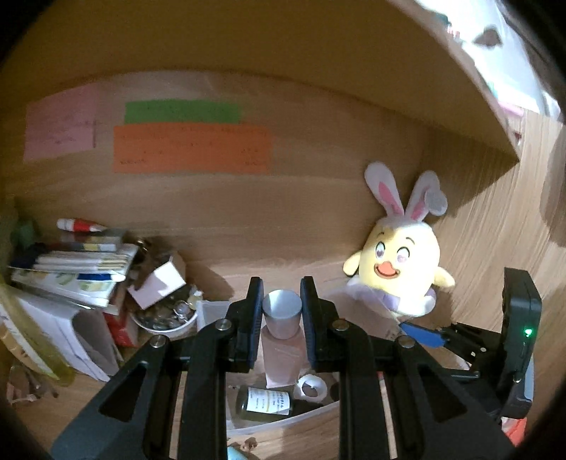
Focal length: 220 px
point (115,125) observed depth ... 182 mm.
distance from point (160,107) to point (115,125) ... 63 mm.
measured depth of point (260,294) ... 107 mm.
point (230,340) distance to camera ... 74 mm.
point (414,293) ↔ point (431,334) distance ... 139 mm.
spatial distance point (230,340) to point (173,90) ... 259 mm.
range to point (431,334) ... 168 mm.
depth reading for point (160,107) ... 196 mm.
